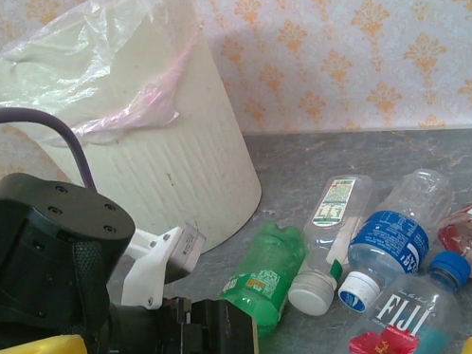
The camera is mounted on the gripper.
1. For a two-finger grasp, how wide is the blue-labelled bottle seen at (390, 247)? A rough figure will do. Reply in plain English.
The blue-labelled bottle seen at (390, 247) measures 6 centimetres across.
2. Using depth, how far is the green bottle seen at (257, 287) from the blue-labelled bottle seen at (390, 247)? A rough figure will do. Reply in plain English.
The direct distance between the green bottle seen at (257, 287) and the blue-labelled bottle seen at (390, 247) works out to 12 centimetres.
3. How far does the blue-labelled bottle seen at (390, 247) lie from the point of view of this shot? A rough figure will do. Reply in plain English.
Looking through the camera, the blue-labelled bottle seen at (390, 247) is about 32 centimetres away.
